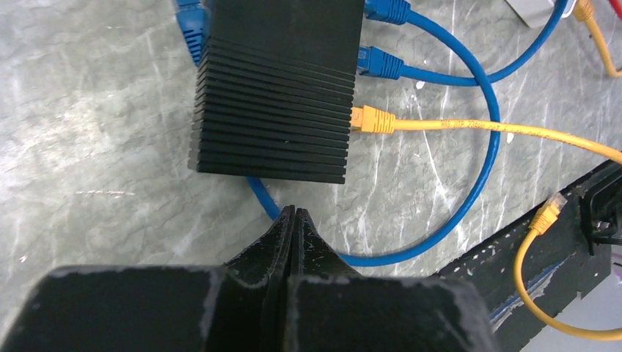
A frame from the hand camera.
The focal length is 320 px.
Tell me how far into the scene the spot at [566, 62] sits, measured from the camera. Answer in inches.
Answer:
Roughly 11.1 in from the viewpoint.
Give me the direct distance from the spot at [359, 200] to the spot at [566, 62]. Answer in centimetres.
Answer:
About 24.9 cm, straight-line.
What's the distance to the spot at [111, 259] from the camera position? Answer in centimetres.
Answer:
Around 13.7 cm.
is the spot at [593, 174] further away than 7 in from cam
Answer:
Yes
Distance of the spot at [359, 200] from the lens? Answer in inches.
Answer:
I'd say 7.6 in.
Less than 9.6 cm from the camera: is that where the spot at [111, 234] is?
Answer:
No
